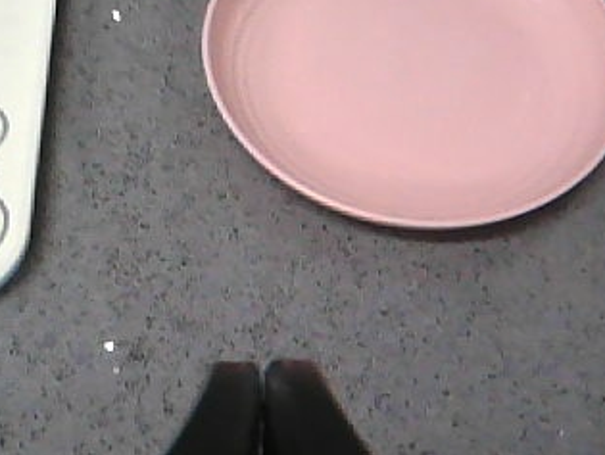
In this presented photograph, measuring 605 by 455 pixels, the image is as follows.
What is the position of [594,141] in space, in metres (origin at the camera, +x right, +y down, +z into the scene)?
(0.129, -0.038, 0.429)

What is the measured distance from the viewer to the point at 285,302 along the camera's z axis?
1.335ft

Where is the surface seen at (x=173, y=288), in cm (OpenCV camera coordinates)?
(-5.5, 2.7, 40.7)

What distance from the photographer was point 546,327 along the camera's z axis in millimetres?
410

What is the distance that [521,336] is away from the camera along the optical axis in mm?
407

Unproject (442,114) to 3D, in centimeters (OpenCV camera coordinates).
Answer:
(6.7, -5.4, 45.5)

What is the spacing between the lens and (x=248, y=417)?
0.100m

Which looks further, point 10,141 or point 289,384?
point 10,141

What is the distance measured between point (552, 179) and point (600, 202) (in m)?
0.033

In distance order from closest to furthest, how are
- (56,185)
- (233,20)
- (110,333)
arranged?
(110,333) → (56,185) → (233,20)

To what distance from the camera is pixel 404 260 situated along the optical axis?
0.420m

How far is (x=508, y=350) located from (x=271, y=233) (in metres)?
0.112

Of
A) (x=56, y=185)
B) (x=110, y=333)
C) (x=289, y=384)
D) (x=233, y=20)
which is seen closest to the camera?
(x=289, y=384)

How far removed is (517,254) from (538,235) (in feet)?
0.048

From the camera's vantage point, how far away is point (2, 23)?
0.465 metres

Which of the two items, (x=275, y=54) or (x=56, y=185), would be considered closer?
(x=56, y=185)

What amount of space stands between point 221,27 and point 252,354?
0.161 metres

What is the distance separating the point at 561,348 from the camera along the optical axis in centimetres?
40.6

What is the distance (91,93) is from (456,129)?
175mm

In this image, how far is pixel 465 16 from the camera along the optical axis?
0.483 metres

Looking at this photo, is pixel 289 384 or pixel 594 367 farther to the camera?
pixel 594 367

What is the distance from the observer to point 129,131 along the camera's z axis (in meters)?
0.446

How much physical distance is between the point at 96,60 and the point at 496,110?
196 millimetres
